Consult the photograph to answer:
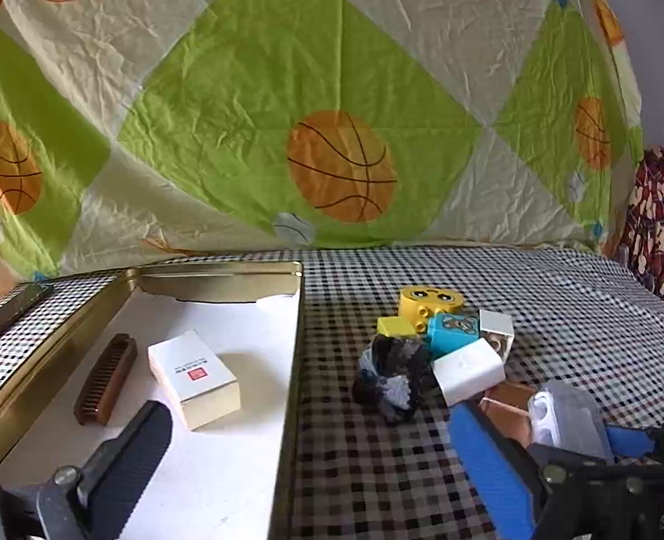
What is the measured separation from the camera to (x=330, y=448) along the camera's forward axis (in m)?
0.178

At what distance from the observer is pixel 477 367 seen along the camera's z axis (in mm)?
206

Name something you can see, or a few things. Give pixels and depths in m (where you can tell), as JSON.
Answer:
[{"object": "gold tin", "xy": [288, 372]}, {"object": "comb", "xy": [105, 380], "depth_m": 0.192}, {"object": "white box", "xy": [193, 378], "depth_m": 0.191}]

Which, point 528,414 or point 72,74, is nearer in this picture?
point 528,414

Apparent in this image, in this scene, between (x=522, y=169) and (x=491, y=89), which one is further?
(x=522, y=169)

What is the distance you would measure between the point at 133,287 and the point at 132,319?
1.92 inches

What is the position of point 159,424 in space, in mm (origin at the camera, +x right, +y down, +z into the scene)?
(-55, 48, 88)

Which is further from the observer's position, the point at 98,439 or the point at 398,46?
the point at 398,46

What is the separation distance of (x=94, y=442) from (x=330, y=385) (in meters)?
0.173

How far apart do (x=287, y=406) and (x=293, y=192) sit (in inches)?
13.49

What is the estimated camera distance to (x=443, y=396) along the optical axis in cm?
22.4

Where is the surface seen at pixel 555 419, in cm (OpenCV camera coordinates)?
(12.9, 7.9, 14.5)

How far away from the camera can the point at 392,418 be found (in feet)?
0.644

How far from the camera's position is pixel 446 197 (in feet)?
1.619

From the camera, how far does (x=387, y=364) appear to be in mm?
220

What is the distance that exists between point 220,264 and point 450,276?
0.957ft

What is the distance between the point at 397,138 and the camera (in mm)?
444

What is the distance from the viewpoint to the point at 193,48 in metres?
0.338
